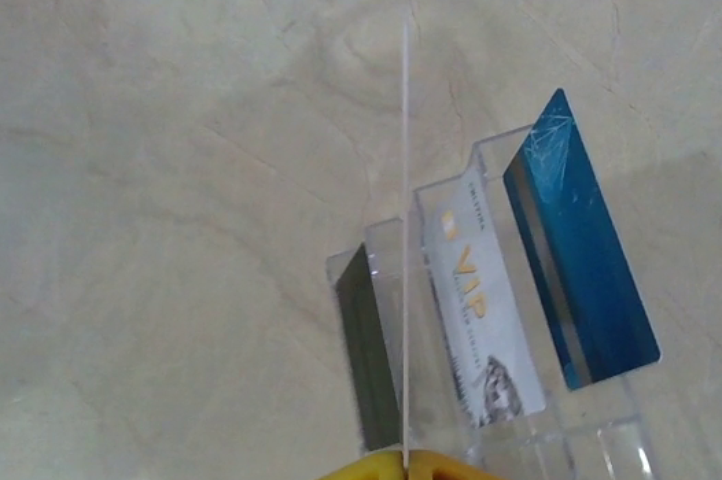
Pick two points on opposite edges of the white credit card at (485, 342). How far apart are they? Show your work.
True size: about 8.2 cm
Opposite edges: (445, 202), (508, 420)
Apparent size = sqrt((508 - 445)^2 + (420 - 202)^2) = 227 px
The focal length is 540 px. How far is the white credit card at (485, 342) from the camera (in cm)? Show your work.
Distance from the camera = focal length * true size / apparent size = 540 * 8.2 / 227 = 19.5 cm
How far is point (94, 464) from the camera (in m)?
0.277
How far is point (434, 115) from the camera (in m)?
0.301
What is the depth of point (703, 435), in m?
0.234
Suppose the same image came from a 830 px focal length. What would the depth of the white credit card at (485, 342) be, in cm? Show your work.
Distance from the camera = focal length * true size / apparent size = 830 * 8.2 / 227 = 30.0 cm
